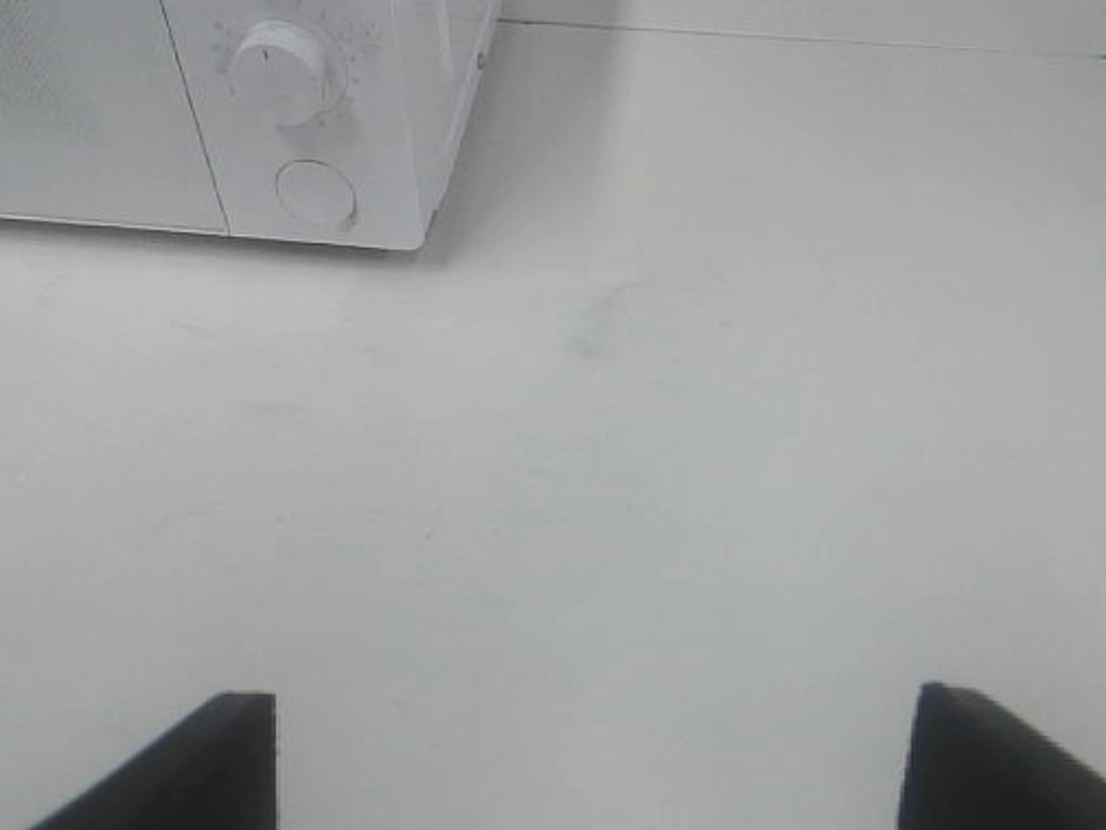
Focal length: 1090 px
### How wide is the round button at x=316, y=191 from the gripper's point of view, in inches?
1.3

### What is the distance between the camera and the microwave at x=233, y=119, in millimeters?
468

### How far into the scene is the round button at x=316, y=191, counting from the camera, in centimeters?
49.3

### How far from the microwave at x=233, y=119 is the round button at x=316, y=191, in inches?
1.8

